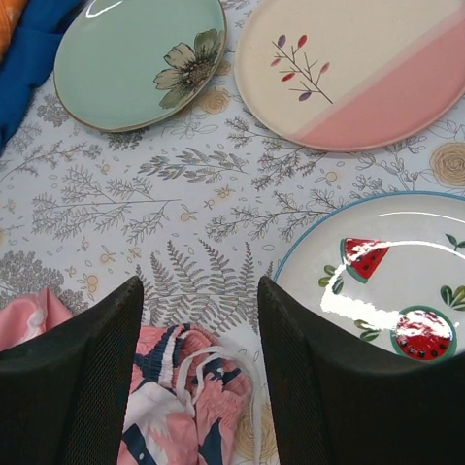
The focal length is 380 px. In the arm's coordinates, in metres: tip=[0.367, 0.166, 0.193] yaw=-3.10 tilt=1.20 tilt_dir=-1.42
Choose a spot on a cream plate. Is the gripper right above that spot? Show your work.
Cream plate: pixel (406, 270)
Where the gripper would land: (263, 325)
Error right in the image ≈ 0.108 m
Error up in the image ≈ 0.034 m
Image right, in the arm's axes = (cos(yaw), sin(yaw)) = (cos(-3.10), sin(-3.10)) = (-0.999, -0.042)
Image up, in the arm's axes = (-sin(yaw), cos(yaw)) = (0.042, -0.999)
Move = error right × image right + error up × image up = 0.108 × (-0.999, -0.042) + 0.034 × (0.042, -0.999) = (-0.106, -0.039) m
New position = tip + move = (0.367, 0.166) + (-0.106, -0.039) = (0.261, 0.127) m
Distance to move = √((-0.106)² + (-0.039)²) = 0.113 m
Lined up (within 0.02 m)? 0.113 ≥ 0.02, so no
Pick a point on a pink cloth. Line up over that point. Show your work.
Pink cloth: pixel (166, 433)
Where the gripper would land: (263, 325)
Error right in the image ≈ -0.065 m
Error up in the image ≈ -0.077 m
Image right, in the arm's axes = (cos(yaw), sin(yaw)) = (cos(-3.10), sin(-3.10)) = (-0.999, -0.042)
Image up, in the arm's axes = (-sin(yaw), cos(yaw)) = (0.042, -0.999)
Move = error right × image right + error up × image up = -0.065 × (-0.999, -0.042) + (-0.077) × (0.042, -0.999) = (0.062, 0.080) m
New position = tip + move = (0.367, 0.166) + (0.062, 0.080) = (0.429, 0.246) m
Distance to move = √(0.062² + 0.080²) = 0.101 m
Lined up before the move (within 0.02 m)? 0.101 ≥ 0.02, so no
